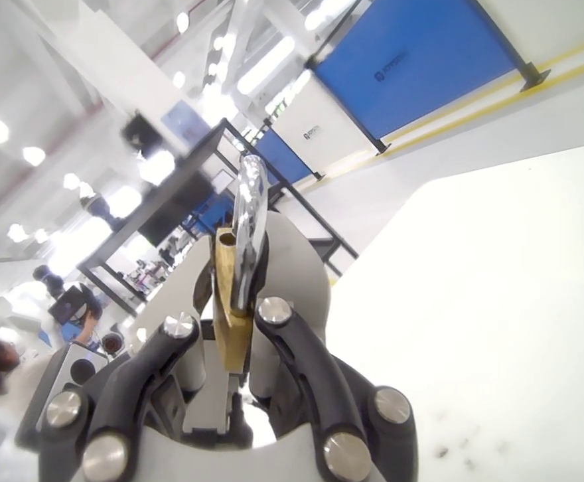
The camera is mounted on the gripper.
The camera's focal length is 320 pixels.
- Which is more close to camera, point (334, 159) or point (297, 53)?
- Point (334, 159)
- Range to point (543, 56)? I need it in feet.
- 7 ft
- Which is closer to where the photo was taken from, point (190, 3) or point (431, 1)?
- Point (431, 1)
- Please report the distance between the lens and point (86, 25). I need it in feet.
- 9 ft
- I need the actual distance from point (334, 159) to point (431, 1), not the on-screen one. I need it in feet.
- 7 ft
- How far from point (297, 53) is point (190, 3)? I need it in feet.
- 7 ft
